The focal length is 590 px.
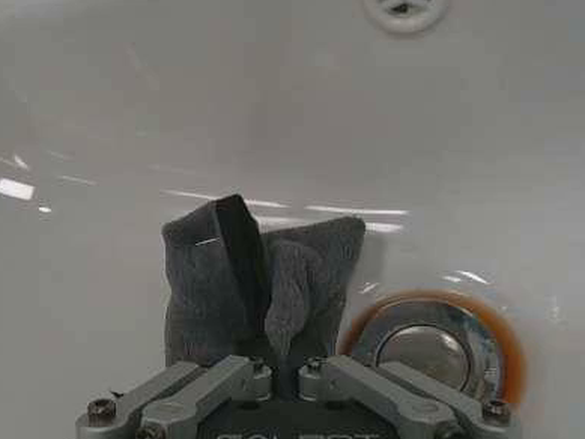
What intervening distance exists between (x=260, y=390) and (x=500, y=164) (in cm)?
12.0

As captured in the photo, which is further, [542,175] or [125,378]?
[125,378]

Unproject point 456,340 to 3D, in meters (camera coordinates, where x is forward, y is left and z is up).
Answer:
(0.227, -0.062, -0.046)

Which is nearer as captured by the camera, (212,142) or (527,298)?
(527,298)

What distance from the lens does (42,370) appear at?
0.255m

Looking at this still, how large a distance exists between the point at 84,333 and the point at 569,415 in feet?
0.636

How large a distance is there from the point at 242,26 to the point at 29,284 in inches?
6.07

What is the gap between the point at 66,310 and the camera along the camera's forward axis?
260 mm

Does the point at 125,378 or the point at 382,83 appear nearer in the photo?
the point at 382,83

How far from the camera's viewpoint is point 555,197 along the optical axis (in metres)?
0.208

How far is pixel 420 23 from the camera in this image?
201mm

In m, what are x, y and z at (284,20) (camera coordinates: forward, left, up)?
(0.215, 0.003, 0.074)

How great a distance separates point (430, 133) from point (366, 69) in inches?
1.31

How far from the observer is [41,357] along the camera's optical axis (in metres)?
0.257

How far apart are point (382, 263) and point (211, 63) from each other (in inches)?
4.19

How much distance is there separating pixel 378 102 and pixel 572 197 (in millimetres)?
75

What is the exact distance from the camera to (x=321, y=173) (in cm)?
24.2

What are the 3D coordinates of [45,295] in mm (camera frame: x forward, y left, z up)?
(263, 114, -35)

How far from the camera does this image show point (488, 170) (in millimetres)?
216

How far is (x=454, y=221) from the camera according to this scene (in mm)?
225

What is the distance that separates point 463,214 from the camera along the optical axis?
22.3 cm
